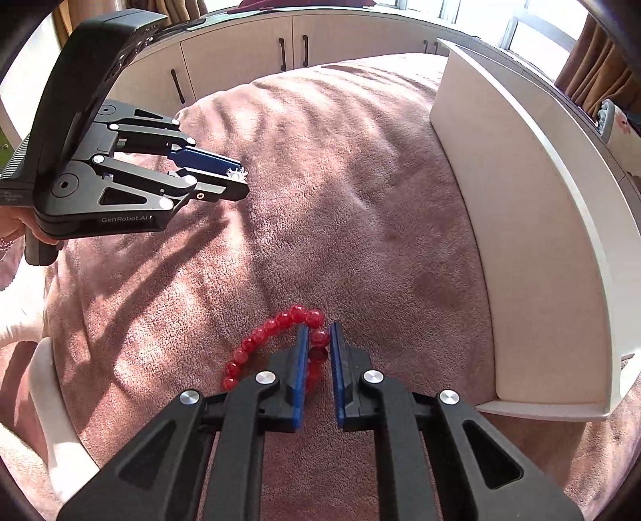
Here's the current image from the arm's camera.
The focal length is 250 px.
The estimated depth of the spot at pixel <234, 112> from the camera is 23.1 cm.
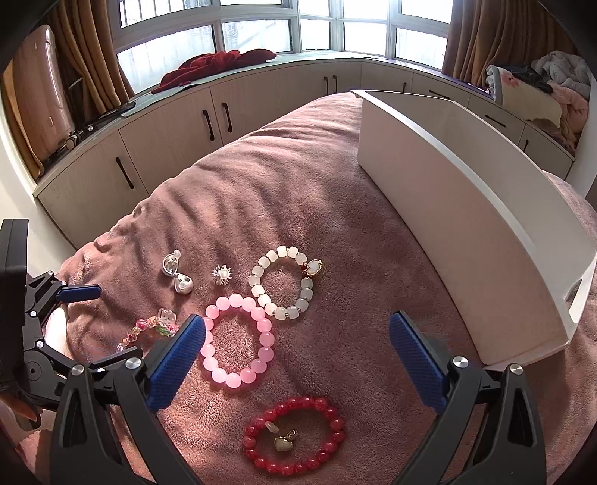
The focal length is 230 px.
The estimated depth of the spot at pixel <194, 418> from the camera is 12.7 cm.
